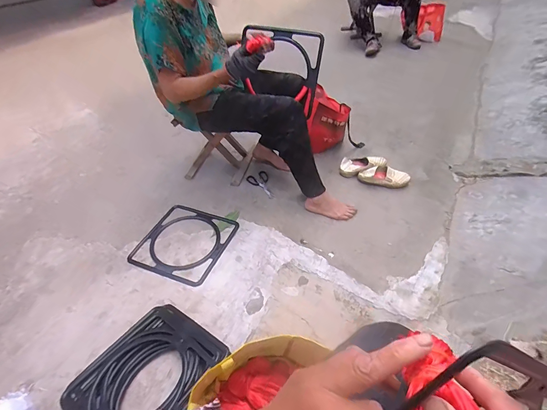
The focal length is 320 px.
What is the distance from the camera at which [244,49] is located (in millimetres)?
932

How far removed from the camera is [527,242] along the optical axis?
3.707 ft

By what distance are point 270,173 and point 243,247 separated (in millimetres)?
430

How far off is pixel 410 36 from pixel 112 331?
272.1 centimetres

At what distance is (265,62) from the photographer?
1.23 meters

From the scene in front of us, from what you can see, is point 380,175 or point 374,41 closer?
point 380,175

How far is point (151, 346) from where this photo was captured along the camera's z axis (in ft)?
3.03

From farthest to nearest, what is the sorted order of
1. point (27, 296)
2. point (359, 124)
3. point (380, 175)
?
point (359, 124)
point (380, 175)
point (27, 296)

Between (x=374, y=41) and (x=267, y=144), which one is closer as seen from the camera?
(x=267, y=144)

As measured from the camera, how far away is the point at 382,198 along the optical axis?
1.36 m

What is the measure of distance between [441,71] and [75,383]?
8.916 ft

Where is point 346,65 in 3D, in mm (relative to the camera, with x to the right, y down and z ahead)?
(522, -994, 2259)

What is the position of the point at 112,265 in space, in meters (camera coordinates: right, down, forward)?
(-0.599, 0.227, 1.180)

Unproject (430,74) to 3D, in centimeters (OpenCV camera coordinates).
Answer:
(112.8, -94.2, 227.5)

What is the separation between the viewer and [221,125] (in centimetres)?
125.2

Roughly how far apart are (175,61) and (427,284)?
1.14 m

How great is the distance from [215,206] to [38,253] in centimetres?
71.9

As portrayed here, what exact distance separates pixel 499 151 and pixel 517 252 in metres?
0.65

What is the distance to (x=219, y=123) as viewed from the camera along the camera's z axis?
1.24 metres

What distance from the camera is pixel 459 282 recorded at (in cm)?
110.6

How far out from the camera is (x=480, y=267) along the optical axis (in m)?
1.13

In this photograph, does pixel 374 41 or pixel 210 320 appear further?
pixel 374 41

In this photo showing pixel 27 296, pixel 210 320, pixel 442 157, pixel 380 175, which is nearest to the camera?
pixel 210 320
